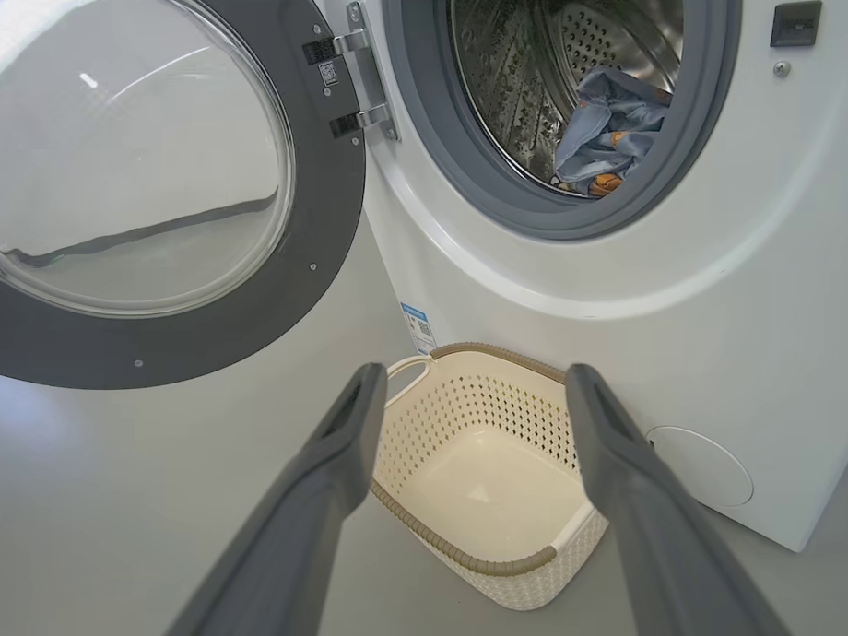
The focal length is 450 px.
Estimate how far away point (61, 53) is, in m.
0.331
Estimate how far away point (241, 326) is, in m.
0.498
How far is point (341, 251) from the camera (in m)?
0.520
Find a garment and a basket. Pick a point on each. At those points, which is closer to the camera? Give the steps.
Garment: at (619, 116), depth: about 40.6 cm
Basket: at (476, 477), depth: about 56.4 cm
Depths: 40.6 < 56.4
Closer to the camera: garment
